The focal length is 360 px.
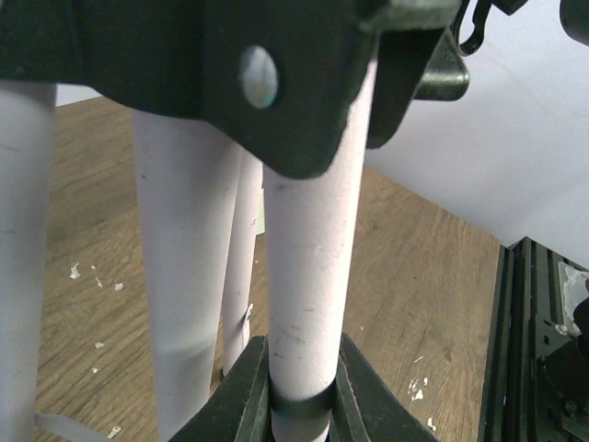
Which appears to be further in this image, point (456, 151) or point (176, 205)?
point (456, 151)

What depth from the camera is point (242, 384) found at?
6.4 cm

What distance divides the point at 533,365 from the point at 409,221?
259 mm

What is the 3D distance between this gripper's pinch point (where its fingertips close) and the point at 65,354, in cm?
29.1

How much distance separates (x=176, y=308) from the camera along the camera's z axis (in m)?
0.075

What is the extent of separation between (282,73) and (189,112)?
1.7 centimetres

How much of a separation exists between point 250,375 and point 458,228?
624mm

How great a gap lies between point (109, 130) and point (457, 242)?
1.891ft

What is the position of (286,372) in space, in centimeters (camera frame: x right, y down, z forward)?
(-0.2, 2.7, 6.6)

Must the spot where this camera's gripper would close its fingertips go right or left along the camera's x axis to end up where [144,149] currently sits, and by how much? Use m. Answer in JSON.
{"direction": "left", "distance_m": 0.026}

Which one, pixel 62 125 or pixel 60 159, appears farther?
pixel 62 125

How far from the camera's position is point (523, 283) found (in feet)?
1.817

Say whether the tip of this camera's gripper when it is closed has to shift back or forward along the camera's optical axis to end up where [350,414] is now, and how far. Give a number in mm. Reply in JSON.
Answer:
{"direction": "back", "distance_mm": 39}

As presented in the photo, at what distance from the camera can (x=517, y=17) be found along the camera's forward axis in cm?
52.9

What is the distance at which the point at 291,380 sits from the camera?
2.62 inches

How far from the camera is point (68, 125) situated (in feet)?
1.724

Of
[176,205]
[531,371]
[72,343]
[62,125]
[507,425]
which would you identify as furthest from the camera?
[62,125]

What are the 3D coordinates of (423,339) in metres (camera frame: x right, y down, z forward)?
(0.147, 0.135, 0.420)

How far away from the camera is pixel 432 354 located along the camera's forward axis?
0.406 metres

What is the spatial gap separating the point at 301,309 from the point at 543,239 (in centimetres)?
74.6

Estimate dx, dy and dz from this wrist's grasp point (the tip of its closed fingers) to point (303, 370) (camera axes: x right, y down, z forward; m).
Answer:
(0.000, -0.008, -0.030)

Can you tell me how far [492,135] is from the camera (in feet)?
2.016

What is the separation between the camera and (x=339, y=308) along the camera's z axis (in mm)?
61

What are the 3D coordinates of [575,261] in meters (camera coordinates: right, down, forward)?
(0.506, 0.069, 0.649)

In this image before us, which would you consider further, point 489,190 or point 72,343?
point 489,190

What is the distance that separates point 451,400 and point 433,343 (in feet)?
0.215

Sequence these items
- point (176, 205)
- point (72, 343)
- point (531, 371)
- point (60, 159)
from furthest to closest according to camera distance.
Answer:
point (60, 159) → point (531, 371) → point (72, 343) → point (176, 205)
